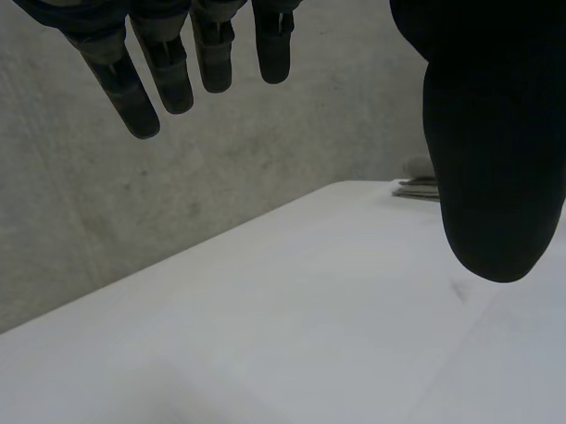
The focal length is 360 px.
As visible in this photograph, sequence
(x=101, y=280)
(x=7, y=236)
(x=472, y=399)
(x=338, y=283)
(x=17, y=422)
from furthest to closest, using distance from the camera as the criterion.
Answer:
(x=101, y=280) > (x=7, y=236) > (x=338, y=283) > (x=17, y=422) > (x=472, y=399)

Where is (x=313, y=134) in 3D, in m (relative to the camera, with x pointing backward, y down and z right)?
(-0.944, -0.200, 0.079)

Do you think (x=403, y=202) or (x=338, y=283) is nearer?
(x=338, y=283)

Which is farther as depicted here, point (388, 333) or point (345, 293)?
point (345, 293)

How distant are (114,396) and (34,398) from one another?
0.097 meters

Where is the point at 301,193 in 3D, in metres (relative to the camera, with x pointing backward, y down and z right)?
(-0.933, -0.048, 0.047)

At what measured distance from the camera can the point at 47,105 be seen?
556mm

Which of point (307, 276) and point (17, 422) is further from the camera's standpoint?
point (307, 276)

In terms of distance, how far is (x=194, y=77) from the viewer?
71.0cm

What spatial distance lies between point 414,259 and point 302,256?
0.548 feet

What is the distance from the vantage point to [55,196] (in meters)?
0.573

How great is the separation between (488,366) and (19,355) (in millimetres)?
536

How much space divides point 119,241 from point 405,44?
1070 millimetres

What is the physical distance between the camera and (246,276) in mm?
538

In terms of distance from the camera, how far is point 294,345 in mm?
359

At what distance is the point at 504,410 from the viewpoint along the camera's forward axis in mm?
244

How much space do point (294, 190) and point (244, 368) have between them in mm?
612

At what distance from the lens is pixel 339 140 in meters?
1.013

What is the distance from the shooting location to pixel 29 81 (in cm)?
53.9

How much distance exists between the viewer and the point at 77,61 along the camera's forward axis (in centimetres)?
57.8

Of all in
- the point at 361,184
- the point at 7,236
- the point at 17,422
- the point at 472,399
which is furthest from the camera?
the point at 361,184

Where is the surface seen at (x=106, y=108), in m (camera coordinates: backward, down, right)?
(-0.613, -0.174, -0.296)

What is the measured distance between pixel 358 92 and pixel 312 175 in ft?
0.994
